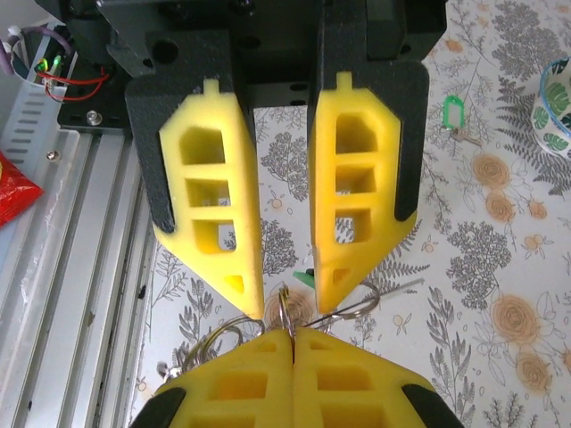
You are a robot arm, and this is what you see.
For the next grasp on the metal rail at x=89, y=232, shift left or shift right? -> I'd say left.
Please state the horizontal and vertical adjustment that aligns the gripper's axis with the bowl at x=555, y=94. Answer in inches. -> To line the gripper up with the bowl at x=555, y=94 in its own frame, it should move 11.5 in to the right and 1.2 in up.
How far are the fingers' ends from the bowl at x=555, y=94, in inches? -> I'd put it at 17.2 in.
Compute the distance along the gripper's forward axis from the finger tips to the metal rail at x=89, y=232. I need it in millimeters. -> Around 192 mm to go.
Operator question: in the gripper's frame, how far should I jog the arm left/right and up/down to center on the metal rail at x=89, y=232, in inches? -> It's 6.6 in to the left and 2.6 in down in the gripper's frame.
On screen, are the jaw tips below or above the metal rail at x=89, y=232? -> The jaw tips appear below the metal rail at x=89, y=232 in the photo.
